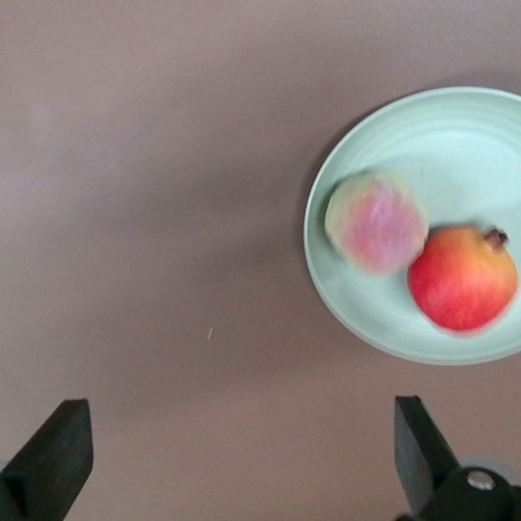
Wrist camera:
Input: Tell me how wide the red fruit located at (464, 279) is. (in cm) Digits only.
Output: 7.7
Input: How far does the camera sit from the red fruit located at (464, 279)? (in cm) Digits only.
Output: 37.1
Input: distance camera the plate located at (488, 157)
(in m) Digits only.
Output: 0.398
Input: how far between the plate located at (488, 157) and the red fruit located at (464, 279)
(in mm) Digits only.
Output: 100
